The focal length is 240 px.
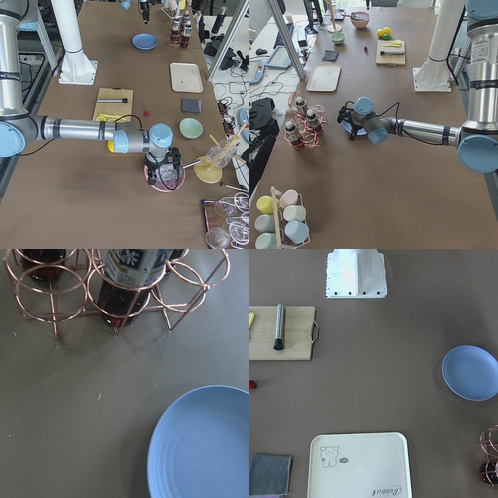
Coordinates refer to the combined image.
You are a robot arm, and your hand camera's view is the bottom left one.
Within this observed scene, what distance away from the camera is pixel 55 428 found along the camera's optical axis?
0.302m

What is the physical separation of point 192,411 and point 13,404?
23.8 centimetres

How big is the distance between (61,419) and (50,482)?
75 millimetres

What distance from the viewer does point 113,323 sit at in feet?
1.167

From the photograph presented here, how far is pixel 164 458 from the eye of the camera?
1.035 feet

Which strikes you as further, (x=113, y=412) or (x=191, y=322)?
(x=191, y=322)

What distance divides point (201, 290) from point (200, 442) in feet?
0.830

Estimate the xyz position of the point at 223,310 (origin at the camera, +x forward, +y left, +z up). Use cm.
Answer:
(42.2, -16.9, 10.7)

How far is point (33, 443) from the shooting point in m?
0.291

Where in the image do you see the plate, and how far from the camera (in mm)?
[218,451], 338 mm

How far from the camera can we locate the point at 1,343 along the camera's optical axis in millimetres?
319

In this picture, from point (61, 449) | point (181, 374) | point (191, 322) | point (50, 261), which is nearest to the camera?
point (61, 449)

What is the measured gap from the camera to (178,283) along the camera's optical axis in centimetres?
41.9

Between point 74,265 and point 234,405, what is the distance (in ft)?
1.054

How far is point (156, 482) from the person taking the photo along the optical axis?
0.977 feet

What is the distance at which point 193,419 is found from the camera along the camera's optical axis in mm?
342

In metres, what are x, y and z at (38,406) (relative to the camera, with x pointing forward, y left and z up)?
(0.305, 0.111, -0.042)

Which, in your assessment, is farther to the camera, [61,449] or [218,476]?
[218,476]
